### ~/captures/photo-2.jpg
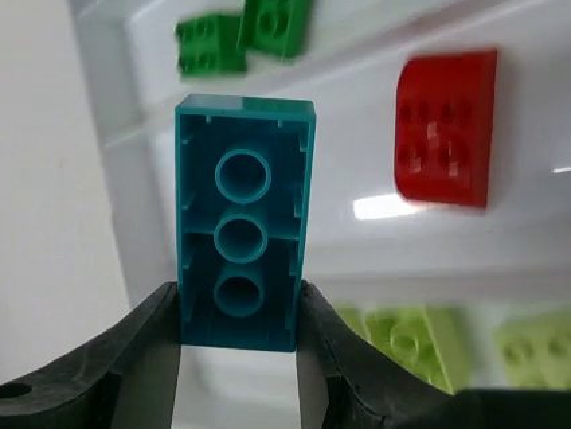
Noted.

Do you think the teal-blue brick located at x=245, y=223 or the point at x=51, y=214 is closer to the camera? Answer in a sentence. The teal-blue brick located at x=245, y=223 is closest.
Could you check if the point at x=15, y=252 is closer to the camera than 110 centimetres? yes
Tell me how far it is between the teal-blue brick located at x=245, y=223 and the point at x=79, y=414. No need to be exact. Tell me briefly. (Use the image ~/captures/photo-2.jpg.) Approximately 7 centimetres.
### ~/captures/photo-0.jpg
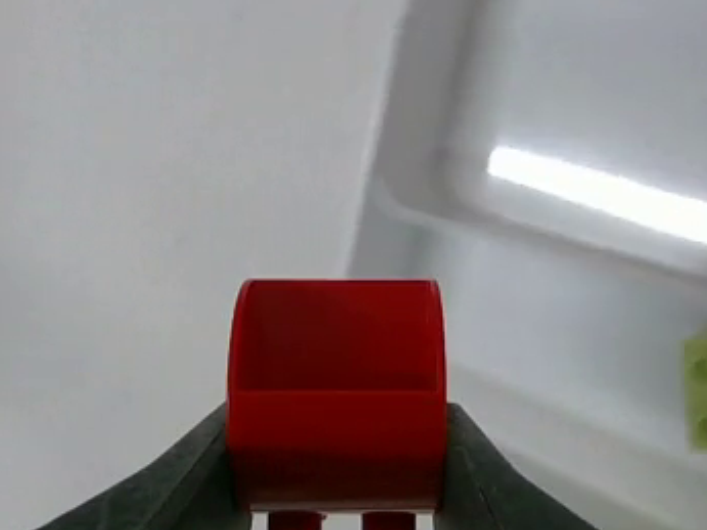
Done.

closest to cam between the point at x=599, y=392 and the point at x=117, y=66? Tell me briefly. The point at x=599, y=392, by the look of it.
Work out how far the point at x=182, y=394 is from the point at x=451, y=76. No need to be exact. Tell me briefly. Around 20 centimetres, point to point.
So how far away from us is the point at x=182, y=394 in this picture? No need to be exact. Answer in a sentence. It's about 39 centimetres away.
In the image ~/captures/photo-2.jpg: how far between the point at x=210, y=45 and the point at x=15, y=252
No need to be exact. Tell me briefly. Looks like 38 centimetres.
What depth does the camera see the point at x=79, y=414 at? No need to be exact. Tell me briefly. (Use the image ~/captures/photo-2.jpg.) About 6 centimetres.
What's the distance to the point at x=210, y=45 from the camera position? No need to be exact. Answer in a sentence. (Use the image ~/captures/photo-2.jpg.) Its depth is about 28 centimetres.
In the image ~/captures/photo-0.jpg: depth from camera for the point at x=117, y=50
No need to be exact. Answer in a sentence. The point at x=117, y=50 sits about 41 centimetres away.
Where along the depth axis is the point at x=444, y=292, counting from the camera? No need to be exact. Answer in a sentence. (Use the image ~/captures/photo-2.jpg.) The depth is 23 centimetres.
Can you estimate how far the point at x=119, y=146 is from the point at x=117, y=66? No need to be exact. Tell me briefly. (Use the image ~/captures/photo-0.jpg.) approx 4 centimetres
